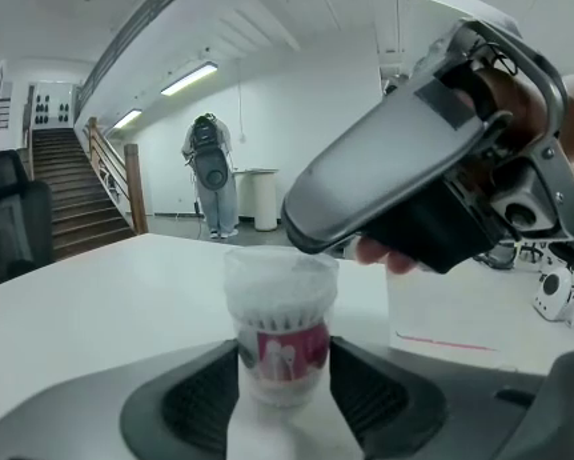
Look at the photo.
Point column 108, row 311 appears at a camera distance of 0.17 m.
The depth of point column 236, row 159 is 3.01 m.
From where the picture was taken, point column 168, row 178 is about 3.83 m away.
